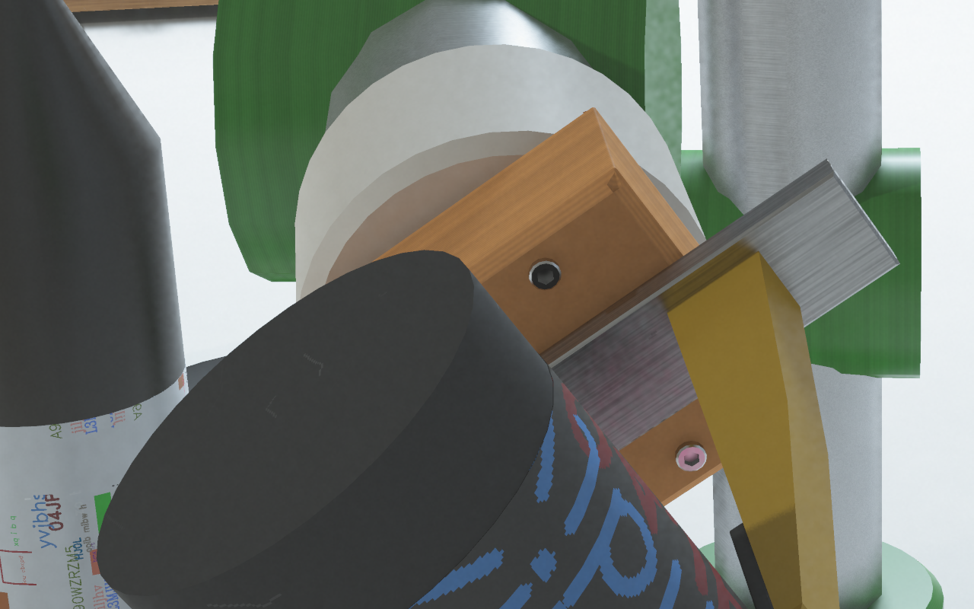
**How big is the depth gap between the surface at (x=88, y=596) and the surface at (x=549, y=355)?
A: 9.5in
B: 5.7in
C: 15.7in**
C

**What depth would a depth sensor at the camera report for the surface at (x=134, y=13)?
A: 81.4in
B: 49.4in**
A

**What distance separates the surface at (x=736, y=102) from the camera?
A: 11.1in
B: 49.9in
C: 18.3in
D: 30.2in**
D

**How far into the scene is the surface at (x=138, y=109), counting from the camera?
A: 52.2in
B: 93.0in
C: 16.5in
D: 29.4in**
D

